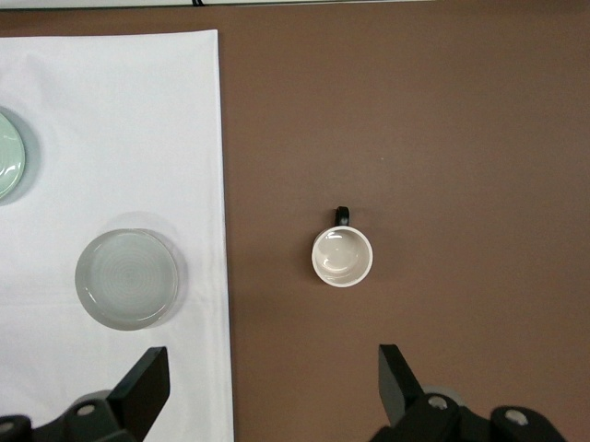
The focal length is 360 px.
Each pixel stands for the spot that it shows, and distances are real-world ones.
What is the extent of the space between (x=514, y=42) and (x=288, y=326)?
2.134 ft

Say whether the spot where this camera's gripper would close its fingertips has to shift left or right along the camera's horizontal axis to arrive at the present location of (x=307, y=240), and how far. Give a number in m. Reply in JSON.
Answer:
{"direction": "right", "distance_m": 0.029}

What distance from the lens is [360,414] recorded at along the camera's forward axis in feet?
2.149

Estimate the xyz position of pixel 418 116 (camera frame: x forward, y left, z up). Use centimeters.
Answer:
(63.4, -21.5, 18.9)

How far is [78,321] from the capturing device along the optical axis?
65.3 centimetres

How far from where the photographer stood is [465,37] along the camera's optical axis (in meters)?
0.628

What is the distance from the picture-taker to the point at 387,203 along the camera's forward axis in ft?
2.104

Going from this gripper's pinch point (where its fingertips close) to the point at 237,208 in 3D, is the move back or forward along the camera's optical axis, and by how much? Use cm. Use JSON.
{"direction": "forward", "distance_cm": 48.0}

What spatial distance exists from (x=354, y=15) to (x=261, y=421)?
29.83 inches

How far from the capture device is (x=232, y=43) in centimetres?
63.3

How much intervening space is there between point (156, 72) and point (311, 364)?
599 millimetres

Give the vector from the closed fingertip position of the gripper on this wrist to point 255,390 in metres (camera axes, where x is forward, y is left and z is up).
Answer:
(0.491, 0.066, -0.251)

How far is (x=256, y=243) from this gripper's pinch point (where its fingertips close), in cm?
48.7

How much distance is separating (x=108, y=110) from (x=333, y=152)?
1.354 feet

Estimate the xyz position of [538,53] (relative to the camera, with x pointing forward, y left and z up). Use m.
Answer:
(0.628, -0.429, 0.300)

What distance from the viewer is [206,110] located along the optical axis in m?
0.637

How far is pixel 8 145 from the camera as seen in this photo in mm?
626

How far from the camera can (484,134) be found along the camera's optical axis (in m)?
0.634

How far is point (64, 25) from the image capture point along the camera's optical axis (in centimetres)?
63.5

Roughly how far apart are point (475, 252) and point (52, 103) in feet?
2.665

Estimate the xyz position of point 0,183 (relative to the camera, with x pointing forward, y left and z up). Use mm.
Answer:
(630, 530, 69)

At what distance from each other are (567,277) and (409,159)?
14.12 inches
